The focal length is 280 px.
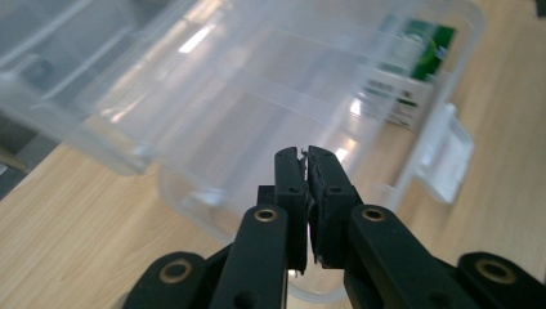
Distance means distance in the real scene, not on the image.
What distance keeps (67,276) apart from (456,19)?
1.787 ft

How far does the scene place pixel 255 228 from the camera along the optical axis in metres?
0.07

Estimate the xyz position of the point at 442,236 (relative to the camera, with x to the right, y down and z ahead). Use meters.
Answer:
(0.164, 0.079, 0.270)

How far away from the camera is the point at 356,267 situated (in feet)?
0.24

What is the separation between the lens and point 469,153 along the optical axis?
24.8cm

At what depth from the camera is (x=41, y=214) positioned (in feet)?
1.23

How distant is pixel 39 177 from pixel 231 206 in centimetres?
30.7

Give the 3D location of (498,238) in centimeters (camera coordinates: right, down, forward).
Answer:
(21.1, 7.9, 25.9)

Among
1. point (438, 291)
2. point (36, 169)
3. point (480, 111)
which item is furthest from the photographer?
point (36, 169)

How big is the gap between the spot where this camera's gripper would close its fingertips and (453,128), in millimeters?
198

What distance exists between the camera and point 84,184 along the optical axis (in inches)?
15.15

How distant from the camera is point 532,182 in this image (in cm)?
27.6

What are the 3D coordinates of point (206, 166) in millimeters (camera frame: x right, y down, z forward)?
(-86, 15, 362)

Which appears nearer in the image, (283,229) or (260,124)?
(283,229)

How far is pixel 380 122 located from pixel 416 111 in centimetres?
4.6

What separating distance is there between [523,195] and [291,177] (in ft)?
0.99

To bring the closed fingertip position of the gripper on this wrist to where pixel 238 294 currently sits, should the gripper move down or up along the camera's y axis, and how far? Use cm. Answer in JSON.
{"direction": "down", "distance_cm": 1.7}

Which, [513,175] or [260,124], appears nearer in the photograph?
[513,175]

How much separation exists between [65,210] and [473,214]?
486 millimetres

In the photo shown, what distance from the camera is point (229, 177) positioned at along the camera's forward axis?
349mm

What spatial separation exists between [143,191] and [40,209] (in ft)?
0.51

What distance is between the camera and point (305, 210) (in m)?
0.08

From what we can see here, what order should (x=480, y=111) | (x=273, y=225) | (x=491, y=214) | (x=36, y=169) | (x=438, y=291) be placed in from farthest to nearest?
(x=36, y=169) → (x=480, y=111) → (x=491, y=214) → (x=273, y=225) → (x=438, y=291)

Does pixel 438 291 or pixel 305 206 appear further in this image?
pixel 305 206

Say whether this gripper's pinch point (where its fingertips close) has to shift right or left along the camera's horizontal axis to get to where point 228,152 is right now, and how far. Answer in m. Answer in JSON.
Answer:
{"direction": "left", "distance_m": 0.068}

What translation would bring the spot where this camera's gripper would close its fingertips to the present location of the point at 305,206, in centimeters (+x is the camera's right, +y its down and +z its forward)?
(0.0, 0.8, -3.0)

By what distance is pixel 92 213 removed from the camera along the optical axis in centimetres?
36.1
